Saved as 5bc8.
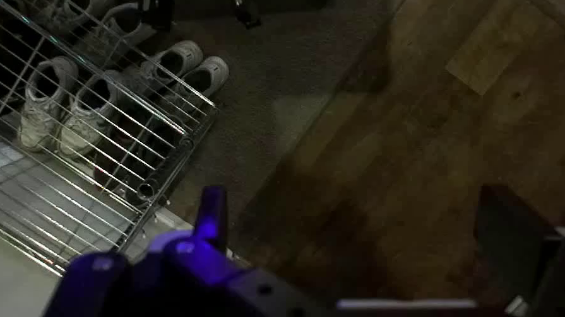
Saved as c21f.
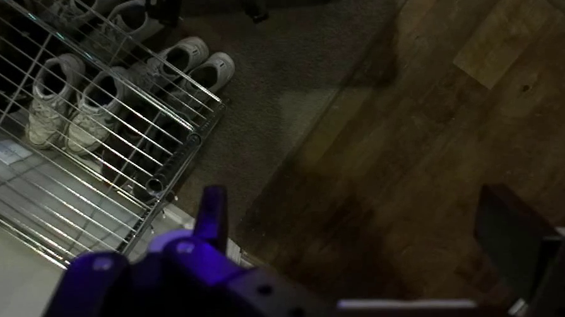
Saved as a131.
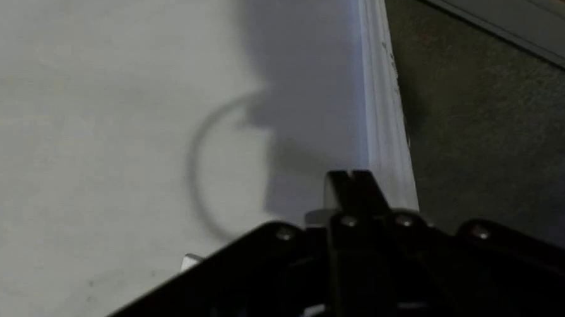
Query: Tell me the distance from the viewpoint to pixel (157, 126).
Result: 0.39 m
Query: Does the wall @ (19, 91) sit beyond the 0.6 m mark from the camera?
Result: Nope
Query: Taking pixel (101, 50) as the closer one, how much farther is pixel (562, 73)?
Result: 1.46 m
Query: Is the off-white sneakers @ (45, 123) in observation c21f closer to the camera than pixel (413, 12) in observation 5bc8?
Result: Yep
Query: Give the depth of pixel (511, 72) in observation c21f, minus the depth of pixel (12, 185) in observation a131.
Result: 1.07 m
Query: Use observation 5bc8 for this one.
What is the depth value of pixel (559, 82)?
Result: 1.38 m
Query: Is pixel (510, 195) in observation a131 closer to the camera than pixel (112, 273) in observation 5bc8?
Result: Nope
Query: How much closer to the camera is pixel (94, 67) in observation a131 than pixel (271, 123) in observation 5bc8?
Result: 1.03 m
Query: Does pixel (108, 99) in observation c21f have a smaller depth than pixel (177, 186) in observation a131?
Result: Nope
